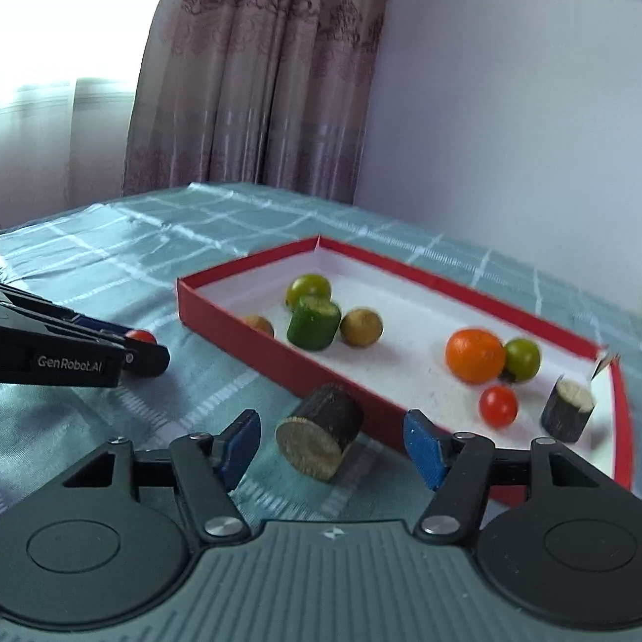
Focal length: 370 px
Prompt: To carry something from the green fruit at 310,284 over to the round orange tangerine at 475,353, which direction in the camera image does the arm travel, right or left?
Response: Right.

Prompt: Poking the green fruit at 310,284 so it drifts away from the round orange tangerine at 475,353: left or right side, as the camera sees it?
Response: Right.

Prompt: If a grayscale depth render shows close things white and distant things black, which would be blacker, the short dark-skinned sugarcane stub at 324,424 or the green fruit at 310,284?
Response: The green fruit.

